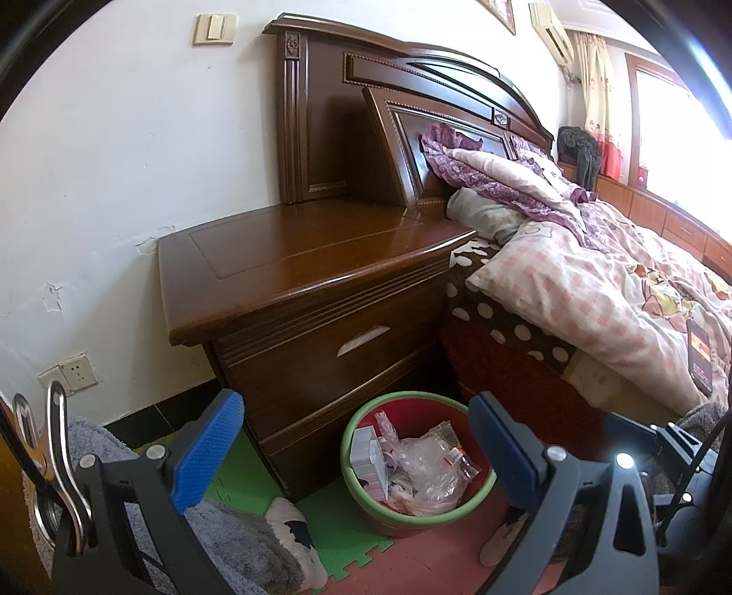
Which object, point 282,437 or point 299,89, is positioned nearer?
point 282,437

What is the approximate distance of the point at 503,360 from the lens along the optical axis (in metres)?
0.45

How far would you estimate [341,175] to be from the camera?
64.3 centimetres

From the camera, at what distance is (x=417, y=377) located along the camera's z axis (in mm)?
563

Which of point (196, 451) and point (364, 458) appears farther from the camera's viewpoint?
point (364, 458)

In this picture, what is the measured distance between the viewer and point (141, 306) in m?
0.48

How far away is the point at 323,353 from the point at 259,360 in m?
0.09

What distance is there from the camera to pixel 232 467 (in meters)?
0.58

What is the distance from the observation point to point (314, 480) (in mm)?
503

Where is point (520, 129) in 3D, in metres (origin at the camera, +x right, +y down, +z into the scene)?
(0.921, -1.009, 1.114)

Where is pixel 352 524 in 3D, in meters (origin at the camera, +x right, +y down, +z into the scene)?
(-0.008, 0.466, 0.478)

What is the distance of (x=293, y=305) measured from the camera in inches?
9.98

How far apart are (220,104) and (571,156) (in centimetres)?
274.6

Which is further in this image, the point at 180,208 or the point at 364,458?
the point at 180,208

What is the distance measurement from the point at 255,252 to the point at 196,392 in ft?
1.78

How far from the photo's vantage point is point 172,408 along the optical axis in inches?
24.57

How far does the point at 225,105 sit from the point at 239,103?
31 mm

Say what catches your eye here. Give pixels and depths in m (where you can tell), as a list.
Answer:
- dark wooden nightstand [320,256]: 0.313 m
- crumpled clear plastic bag [426,472]
- white box [366,458]: 0.357 m
- pink checked quilt [595,284]: 0.309 m
- grey rug [229,540]
